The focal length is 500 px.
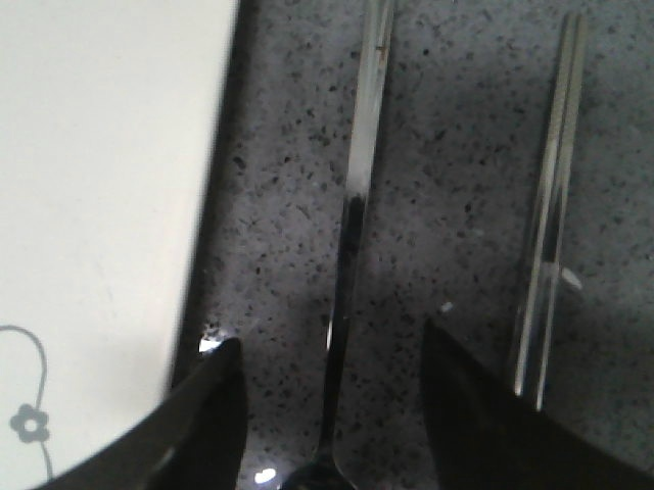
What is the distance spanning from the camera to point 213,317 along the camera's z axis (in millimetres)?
152

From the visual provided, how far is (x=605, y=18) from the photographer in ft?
0.51

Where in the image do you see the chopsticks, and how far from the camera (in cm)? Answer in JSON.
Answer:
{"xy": [547, 226], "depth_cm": 15.1}

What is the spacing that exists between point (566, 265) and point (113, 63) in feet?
0.49

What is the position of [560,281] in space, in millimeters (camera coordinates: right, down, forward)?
(71, 14, 151)

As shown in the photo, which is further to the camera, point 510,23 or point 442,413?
point 510,23

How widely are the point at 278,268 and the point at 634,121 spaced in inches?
4.56

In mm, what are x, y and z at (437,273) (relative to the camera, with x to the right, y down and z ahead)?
(34, 12, 151)

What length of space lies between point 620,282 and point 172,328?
0.432ft

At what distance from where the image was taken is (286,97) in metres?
0.15

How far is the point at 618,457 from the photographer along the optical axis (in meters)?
0.15

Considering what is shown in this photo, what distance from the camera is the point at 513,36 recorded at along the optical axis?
154mm

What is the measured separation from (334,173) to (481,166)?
0.04 m

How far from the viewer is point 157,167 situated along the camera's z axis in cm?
15.2

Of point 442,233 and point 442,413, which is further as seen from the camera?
point 442,233

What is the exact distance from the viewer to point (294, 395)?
0.15m

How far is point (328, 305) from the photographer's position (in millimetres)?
151

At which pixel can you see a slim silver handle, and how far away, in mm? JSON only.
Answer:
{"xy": [353, 235], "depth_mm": 152}
